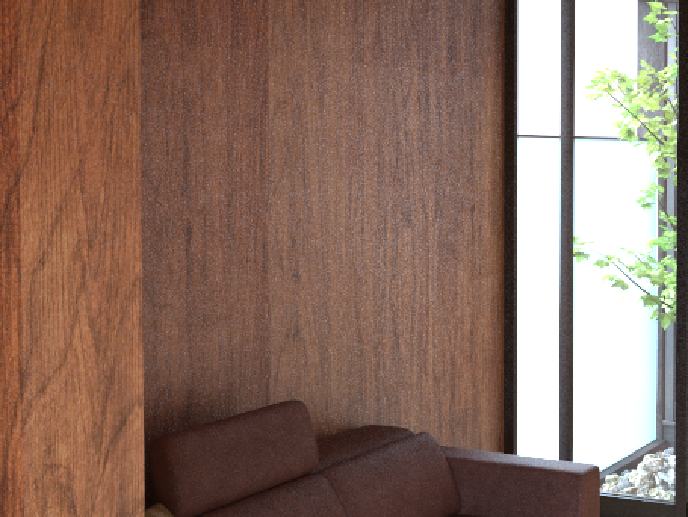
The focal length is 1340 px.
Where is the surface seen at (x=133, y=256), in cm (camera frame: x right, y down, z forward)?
(-34, 0, 222)

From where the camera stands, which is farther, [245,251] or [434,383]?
[434,383]

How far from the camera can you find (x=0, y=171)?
196 cm

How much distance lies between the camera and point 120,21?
2.16 metres

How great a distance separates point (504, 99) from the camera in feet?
17.7

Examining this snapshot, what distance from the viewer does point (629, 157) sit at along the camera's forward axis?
5161 millimetres

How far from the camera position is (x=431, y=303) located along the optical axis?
4928 millimetres

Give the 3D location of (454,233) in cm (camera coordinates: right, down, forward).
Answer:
(42, -10, 507)

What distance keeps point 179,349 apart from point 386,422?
1.20 meters

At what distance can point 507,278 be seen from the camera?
5.45m

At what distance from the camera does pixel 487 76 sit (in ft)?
17.3

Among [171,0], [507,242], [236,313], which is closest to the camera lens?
[171,0]

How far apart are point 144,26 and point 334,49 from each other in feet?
3.08

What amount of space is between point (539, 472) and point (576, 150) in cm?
156

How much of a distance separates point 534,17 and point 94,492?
11.9ft

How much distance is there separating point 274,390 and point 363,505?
0.46 meters

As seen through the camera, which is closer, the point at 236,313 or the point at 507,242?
the point at 236,313

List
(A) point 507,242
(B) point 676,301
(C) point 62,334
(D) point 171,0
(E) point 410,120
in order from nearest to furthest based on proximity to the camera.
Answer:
(C) point 62,334 < (D) point 171,0 < (E) point 410,120 < (B) point 676,301 < (A) point 507,242

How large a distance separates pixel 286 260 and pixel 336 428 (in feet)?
2.08

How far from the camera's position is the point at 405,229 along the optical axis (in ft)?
15.6

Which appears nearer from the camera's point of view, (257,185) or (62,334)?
(62,334)

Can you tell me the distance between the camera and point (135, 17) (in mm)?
2193

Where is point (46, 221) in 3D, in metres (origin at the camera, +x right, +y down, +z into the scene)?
(-0.45, -0.06, 2.04)
